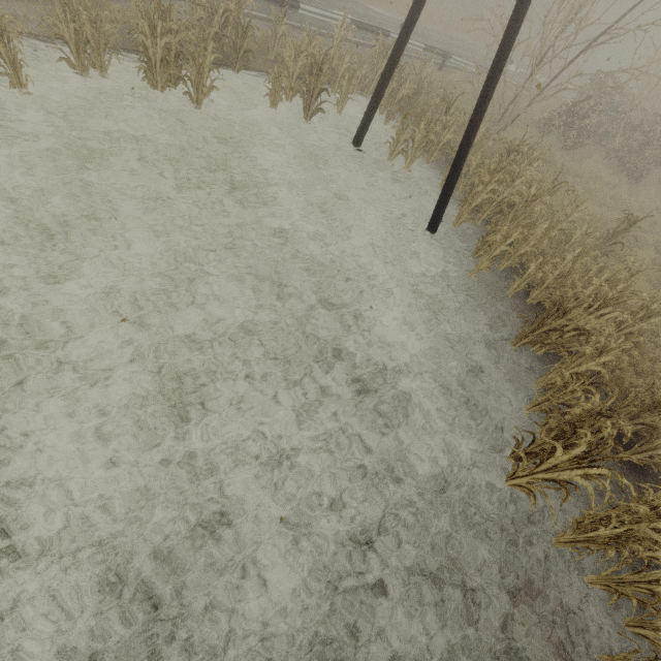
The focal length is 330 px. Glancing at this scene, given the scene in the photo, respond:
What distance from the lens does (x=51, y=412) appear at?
3879mm

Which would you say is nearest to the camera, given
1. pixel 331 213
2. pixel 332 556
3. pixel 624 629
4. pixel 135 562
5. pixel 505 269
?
pixel 135 562

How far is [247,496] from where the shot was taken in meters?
4.01

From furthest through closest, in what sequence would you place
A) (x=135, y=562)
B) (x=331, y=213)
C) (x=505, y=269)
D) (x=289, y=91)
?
(x=289, y=91), (x=505, y=269), (x=331, y=213), (x=135, y=562)

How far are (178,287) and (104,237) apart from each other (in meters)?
1.53

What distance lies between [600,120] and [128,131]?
2423 centimetres

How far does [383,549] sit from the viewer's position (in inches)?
163

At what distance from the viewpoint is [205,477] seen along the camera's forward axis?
3.98m

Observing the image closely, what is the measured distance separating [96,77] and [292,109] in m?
5.08

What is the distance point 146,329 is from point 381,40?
1280 cm

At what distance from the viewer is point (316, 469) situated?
4.43 metres

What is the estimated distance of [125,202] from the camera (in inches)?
238

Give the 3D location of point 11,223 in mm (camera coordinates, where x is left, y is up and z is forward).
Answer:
(4911, 1648, 5094)

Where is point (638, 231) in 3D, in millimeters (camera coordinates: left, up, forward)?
(-12294, 3933, 13180)

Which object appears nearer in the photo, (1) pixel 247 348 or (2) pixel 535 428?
(1) pixel 247 348

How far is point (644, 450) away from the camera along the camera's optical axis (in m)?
5.95

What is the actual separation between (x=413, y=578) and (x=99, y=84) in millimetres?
11633

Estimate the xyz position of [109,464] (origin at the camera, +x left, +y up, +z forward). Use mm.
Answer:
(2516, -1526, 3771)

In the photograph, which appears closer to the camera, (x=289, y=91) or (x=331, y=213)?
(x=331, y=213)

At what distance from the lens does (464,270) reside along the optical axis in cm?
822

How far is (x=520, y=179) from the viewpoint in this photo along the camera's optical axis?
859cm

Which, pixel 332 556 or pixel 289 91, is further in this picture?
pixel 289 91
